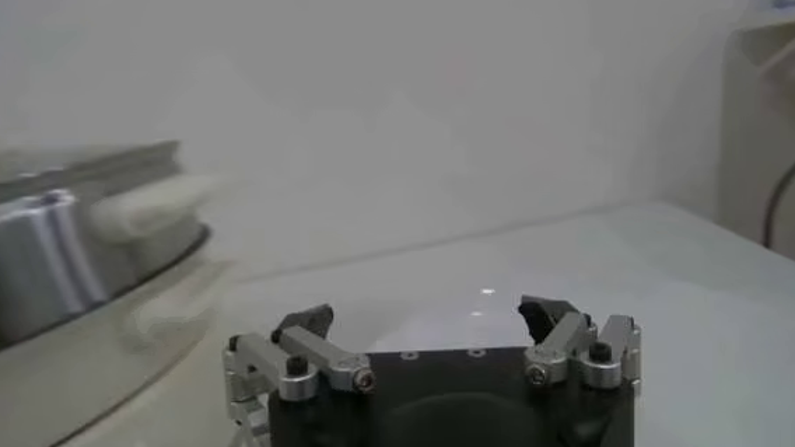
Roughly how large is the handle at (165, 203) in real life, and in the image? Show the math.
Real span ~ 7.6 cm
Endpoints: (95, 227), (220, 185)
Span in the image = sqrt((220 - 95)**2 + (227 - 185)**2) = 132 px
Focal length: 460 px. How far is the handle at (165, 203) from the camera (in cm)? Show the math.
Depth = focal length * real span / span in the image = 460 * 7.6 / 132 = 26.5 cm
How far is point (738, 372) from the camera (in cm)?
28.7
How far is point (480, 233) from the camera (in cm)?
66.6
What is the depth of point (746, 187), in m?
0.611
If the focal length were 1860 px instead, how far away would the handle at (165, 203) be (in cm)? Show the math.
Depth = focal length * real span / span in the image = 1860 * 7.6 / 132 = 107.1 cm
